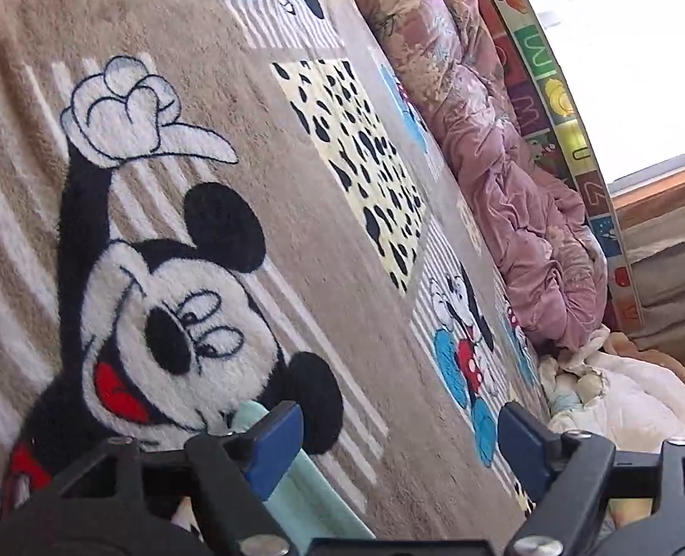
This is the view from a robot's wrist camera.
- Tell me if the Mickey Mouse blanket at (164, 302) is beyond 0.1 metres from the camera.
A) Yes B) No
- A
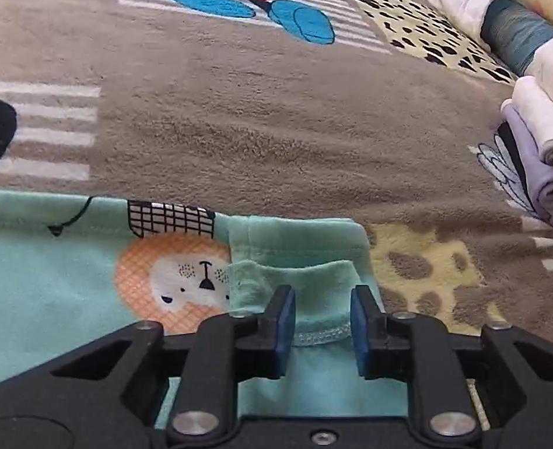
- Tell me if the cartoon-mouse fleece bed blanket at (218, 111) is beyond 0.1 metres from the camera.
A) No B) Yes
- B
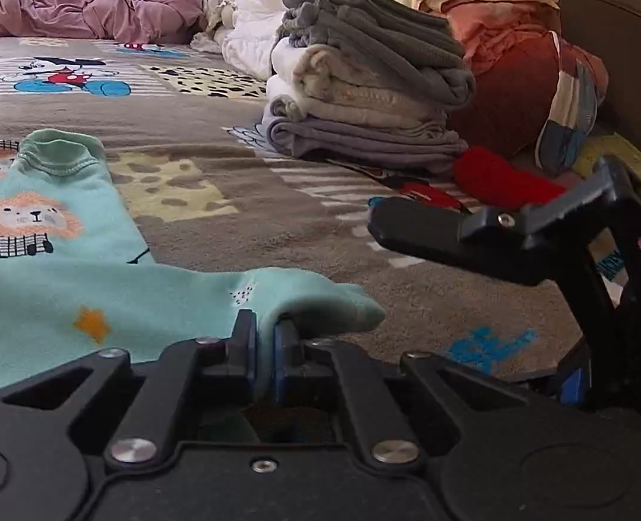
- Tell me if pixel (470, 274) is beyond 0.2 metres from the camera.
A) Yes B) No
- A
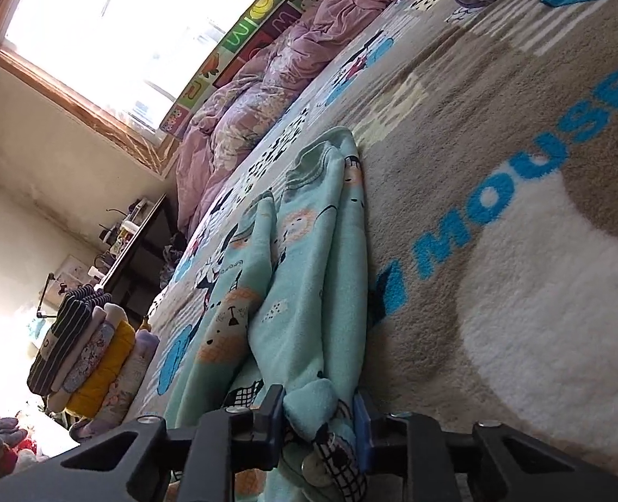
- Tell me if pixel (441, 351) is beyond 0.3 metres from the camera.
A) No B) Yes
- A
